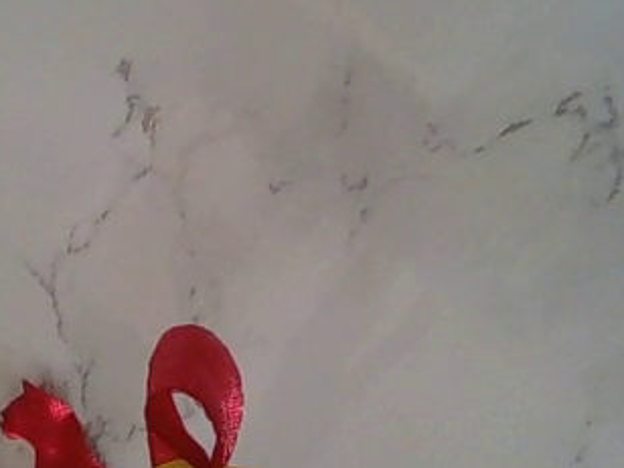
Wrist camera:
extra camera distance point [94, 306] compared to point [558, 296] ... 3 cm
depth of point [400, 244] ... 14 cm
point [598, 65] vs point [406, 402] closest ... point [598, 65]
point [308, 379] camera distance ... 16 cm
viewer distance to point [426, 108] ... 13 cm
